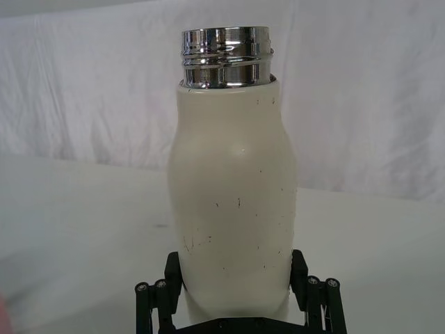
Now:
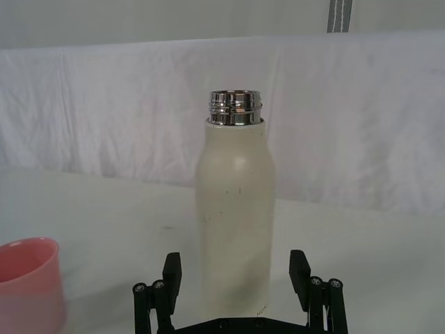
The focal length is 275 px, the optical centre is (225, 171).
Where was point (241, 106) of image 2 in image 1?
[236, 52]
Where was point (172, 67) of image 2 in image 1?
[165, 32]
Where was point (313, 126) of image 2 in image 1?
[335, 99]
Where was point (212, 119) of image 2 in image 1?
[188, 79]
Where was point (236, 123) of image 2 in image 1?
[228, 83]
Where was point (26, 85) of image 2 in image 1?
[6, 60]
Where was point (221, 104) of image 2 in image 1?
[201, 49]
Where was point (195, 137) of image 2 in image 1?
hidden
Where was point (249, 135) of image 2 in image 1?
[251, 103]
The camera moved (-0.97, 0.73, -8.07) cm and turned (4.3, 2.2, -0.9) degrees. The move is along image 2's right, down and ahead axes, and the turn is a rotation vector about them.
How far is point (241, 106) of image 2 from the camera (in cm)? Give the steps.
Same point in image 1: (236, 52)
Lens distortion: small
Corrected for the turn = (236, 52) rotated by (-4.3, -2.2, 0.9) degrees = (227, 76)
Shift in y = 76 - 106 = -30 px
Pixels from centre = 76 - 171 = -95 px
Depth = (focal length * move down - pixels from centre * move ahead) / shift = (275 * 0.73 - (-95) * (-8.07)) / (-30) = (200.75 - 766.65) / (-30) = -565.9 / (-30) = 18.9 cm
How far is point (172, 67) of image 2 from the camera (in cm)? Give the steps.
Same point in image 1: (165, 32)
Lens distortion: small
Corrected for the turn = (165, 32) rotated by (-4.3, -2.2, 0.9) degrees = (158, 55)
Shift in x = 158 - 172 = -14 px
Pixels from centre = 158 - 225 = -67 px
Depth = (focal length * move right - pixels from centre * move ahead) / shift = (275 * (-0.97) - (-67) * (-8.07)) / (-14) = (-266.75 - 540.69) / (-14) = -807.44 / (-14) = 57.7 cm
